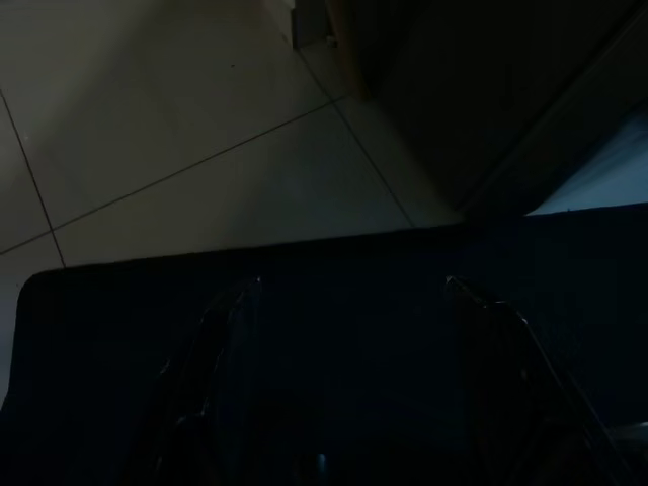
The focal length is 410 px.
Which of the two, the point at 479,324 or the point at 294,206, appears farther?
the point at 294,206

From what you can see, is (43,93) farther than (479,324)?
Yes

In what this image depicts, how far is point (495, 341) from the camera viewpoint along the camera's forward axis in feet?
0.271

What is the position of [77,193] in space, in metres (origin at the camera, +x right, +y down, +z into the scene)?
(-0.512, -0.104, 0.819)

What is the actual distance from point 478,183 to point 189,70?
2.165ft

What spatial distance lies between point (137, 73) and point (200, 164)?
27.2 centimetres

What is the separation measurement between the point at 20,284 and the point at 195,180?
386 mm

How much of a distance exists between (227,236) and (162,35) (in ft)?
1.664

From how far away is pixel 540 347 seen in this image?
7.6 cm

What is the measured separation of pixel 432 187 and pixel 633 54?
479 millimetres

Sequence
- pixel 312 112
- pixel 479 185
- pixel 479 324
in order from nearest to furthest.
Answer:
pixel 479 324 < pixel 479 185 < pixel 312 112

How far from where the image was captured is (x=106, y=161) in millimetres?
837

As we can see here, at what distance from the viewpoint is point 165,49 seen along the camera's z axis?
0.903 meters

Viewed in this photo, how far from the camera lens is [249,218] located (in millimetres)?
809

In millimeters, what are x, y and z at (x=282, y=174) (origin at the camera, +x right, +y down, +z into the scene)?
(-91, -143, 830)

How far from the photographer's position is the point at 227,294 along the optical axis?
95 mm

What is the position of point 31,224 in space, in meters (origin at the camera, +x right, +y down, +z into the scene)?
(-0.595, -0.041, 0.803)

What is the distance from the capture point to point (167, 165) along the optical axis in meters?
0.834

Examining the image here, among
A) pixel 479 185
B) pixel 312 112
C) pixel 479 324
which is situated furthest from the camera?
pixel 312 112

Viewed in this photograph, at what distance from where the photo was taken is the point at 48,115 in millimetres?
866

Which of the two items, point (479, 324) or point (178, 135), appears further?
point (178, 135)

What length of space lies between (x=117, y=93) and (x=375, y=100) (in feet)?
1.845

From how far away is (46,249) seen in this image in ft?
2.581
